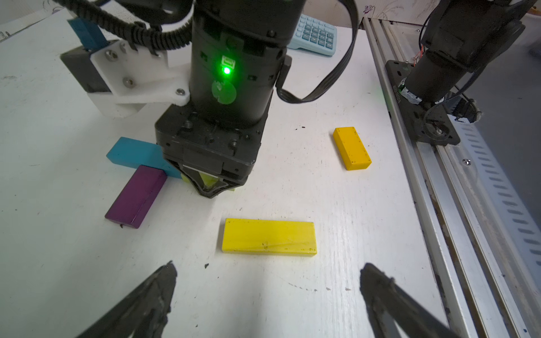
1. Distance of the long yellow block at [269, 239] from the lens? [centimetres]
It's 18.2 centimetres away.
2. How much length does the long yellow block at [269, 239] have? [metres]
Looks like 0.090 metres.
